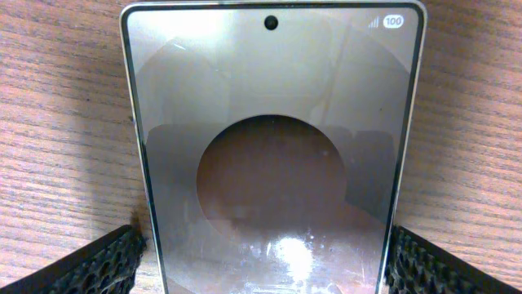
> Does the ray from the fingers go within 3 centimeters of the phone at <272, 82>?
no
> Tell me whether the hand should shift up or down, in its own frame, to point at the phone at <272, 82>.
up
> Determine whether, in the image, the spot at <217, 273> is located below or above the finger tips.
below
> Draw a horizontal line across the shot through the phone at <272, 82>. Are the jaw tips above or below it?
below
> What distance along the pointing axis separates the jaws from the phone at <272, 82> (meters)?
0.006
